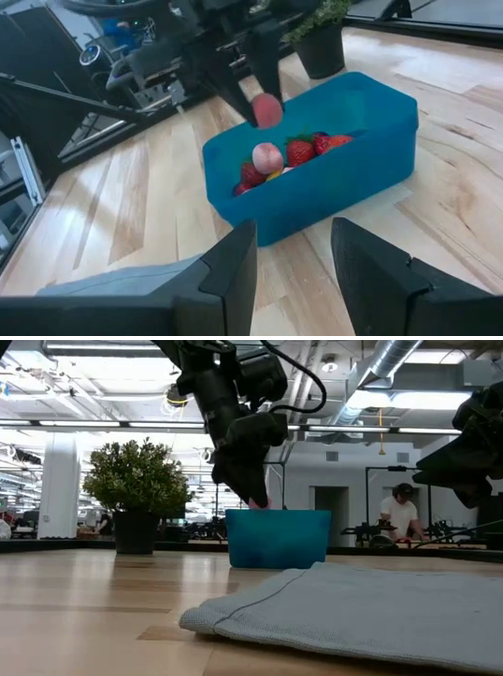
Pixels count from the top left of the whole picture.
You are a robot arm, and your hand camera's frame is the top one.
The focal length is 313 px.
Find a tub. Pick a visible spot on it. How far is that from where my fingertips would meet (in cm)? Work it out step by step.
Where the fingertips would meet: pixel (295, 229), depth: about 10.9 cm
Tub: pixel (341, 164), depth: about 25.0 cm
Forward = object depth - fingertip depth = 25.0 - 10.9 = 14.1 cm
Right of the fingertips: about 5.1 cm
Down from the fingertips: about -2.8 cm
Straight-line distance = sqrt(forward^2 + right^2 + down^2) = sqrt(14.1^2 + 5.1^2 + (-2.8)^2) = 15.3 cm
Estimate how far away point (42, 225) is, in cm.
51.8
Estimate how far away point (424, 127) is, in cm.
32.8
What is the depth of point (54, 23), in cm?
442.6
